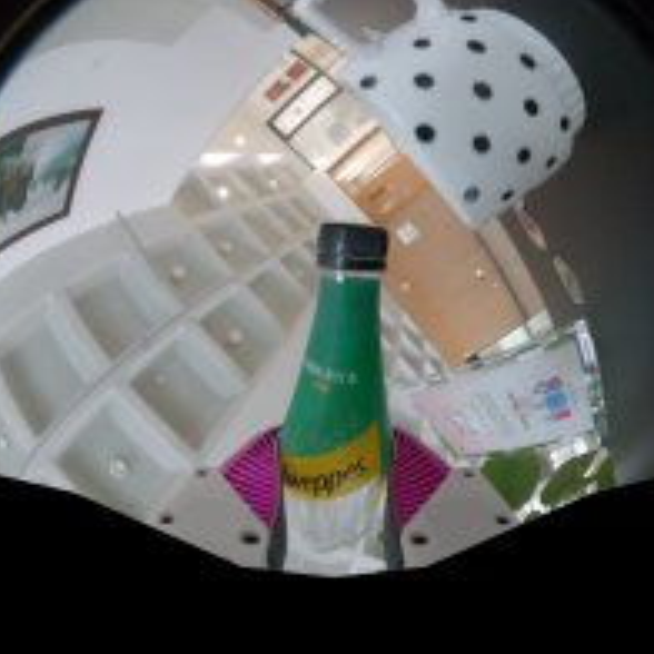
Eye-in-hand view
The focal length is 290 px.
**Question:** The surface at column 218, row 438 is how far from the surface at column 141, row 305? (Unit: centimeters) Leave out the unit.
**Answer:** 170.9

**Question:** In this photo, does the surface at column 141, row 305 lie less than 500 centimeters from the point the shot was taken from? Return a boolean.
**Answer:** true

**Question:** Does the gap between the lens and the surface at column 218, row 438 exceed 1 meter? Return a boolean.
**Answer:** true

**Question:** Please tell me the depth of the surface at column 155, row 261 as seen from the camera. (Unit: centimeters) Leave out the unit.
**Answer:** 315.1

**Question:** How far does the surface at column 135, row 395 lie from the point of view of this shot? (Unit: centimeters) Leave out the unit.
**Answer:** 199.7

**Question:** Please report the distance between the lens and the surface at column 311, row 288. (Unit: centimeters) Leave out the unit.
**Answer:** 539.8

